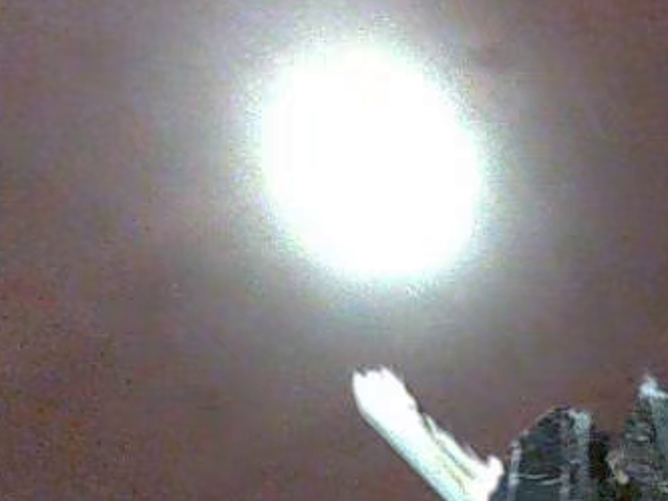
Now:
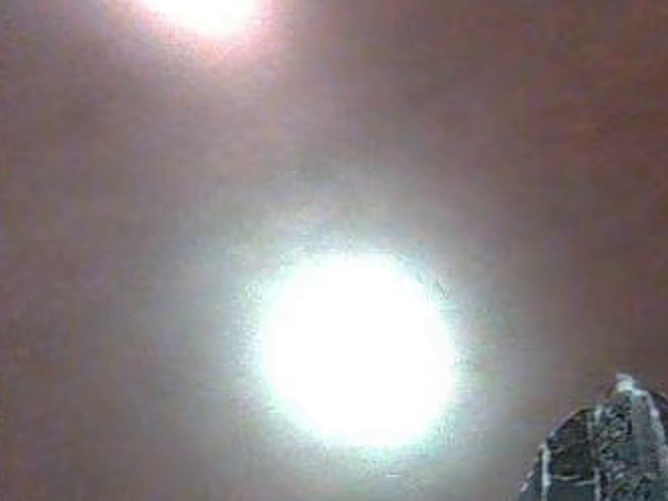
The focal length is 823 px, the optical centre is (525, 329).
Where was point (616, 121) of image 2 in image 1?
out of view
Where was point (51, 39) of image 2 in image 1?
out of view
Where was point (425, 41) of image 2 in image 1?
out of view
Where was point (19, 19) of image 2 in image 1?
out of view
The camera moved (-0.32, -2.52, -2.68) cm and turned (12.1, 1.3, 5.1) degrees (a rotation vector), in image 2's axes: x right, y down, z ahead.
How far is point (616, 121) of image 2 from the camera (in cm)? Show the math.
Match in image 1: out of view, so can't triangulate
Depth by eye ≈ 19.2 cm
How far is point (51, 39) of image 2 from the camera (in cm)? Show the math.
Match in image 1: out of view, so can't triangulate
Depth by eye ≈ 24.5 cm
